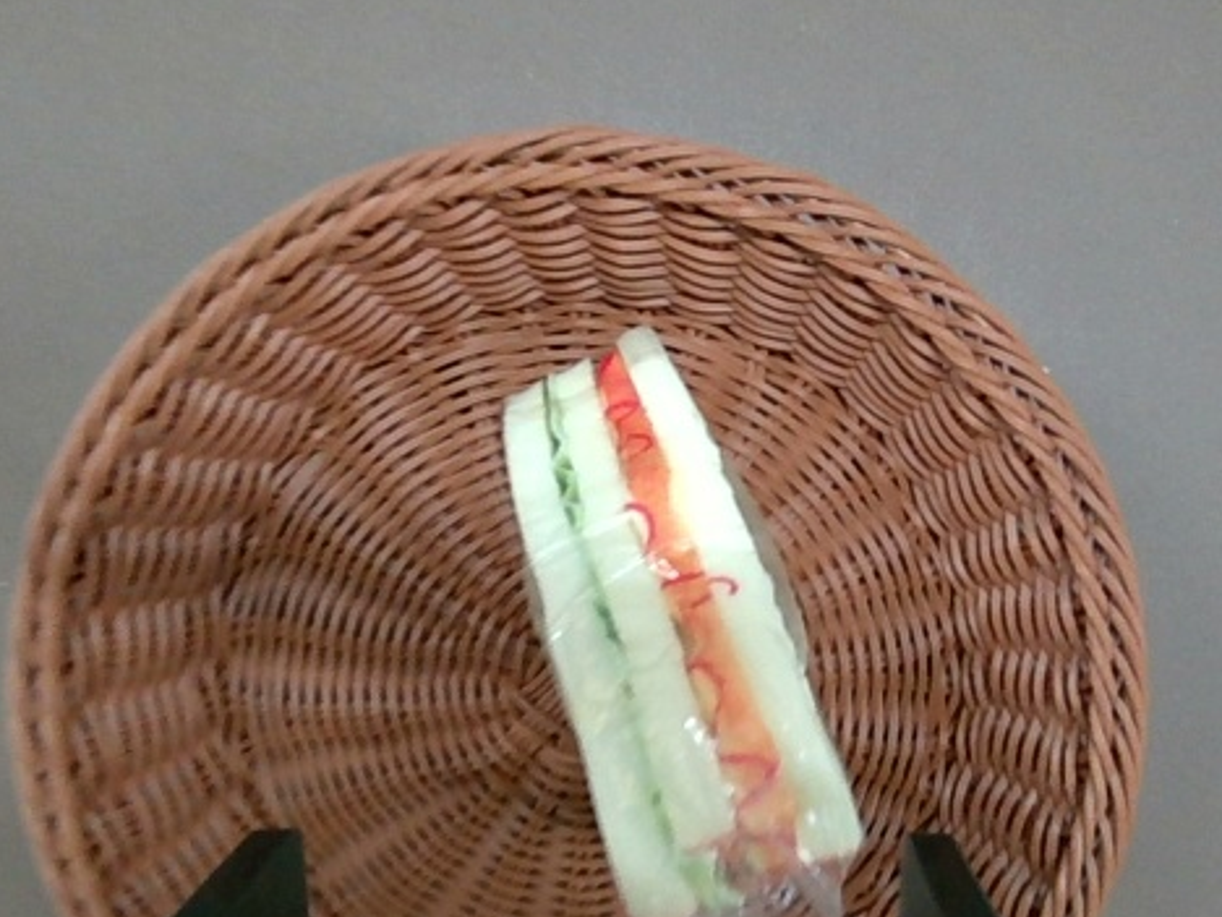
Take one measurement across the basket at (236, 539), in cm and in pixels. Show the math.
True size ≈ 28.8 cm
Edge pixels: (14, 633), (1144, 633)
Size in pixels = 1144 - 14 = 1130 px
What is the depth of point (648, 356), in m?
0.254
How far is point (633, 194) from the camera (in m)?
0.250
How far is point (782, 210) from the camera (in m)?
0.246
